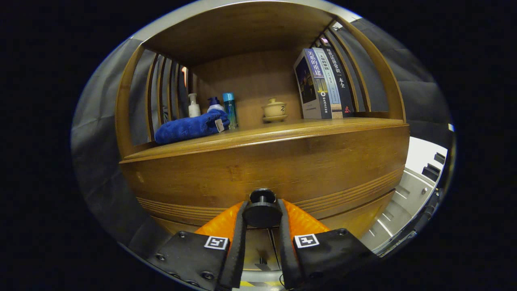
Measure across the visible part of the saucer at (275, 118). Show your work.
Actual span: about 7.8 cm
Opposite edges: (263, 120), (286, 117)
Span in pixels = sqrt((286 - 263)^2 + (120 - 117)^2) = 23 px
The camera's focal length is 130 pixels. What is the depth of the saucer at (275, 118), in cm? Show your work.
Depth = focal length * actual span / span in pixels = 130 * 7.8 / 23 = 44.1 cm
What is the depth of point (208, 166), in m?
0.15
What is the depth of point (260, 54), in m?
0.44
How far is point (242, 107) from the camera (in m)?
0.51
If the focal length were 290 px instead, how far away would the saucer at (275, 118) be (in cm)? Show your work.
Depth = focal length * actual span / span in pixels = 290 * 7.8 / 23 = 98.3 cm
